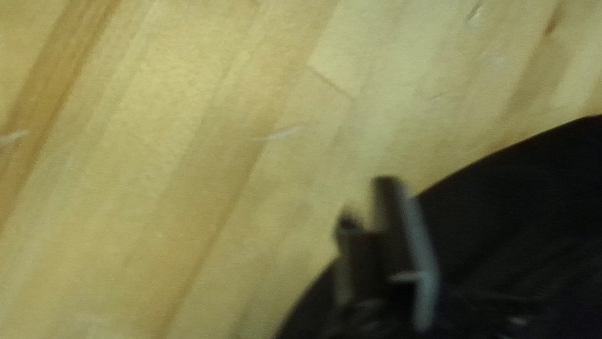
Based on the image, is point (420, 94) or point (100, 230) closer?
point (100, 230)

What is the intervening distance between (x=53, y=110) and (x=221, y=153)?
60 millimetres

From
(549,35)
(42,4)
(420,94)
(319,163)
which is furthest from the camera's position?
(549,35)

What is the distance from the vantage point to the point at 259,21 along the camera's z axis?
240 millimetres

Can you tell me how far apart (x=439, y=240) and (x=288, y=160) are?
81 mm

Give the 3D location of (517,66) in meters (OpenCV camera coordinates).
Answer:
(0.105, -0.050, 0.322)

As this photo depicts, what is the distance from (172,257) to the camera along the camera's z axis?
0.785ft

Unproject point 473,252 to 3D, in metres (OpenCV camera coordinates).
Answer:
(0.076, 0.037, 0.288)

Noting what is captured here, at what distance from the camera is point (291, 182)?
0.26 meters

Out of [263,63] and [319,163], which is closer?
[263,63]

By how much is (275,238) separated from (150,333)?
0.06m

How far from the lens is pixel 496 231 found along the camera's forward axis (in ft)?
0.97

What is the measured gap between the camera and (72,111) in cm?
21.0

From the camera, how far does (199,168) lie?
238mm

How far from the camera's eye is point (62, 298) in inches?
8.63

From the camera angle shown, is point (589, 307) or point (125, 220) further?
point (589, 307)

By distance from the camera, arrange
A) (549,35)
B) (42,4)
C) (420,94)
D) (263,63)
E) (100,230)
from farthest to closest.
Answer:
1. (549,35)
2. (420,94)
3. (263,63)
4. (100,230)
5. (42,4)

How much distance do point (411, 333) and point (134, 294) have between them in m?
0.15

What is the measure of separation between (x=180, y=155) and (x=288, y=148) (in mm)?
45

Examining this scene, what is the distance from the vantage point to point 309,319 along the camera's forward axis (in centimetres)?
26.8

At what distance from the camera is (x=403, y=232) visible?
0.402 ft

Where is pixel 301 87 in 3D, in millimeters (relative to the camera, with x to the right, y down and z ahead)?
(0, -31, 256)

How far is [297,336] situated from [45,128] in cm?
12.7
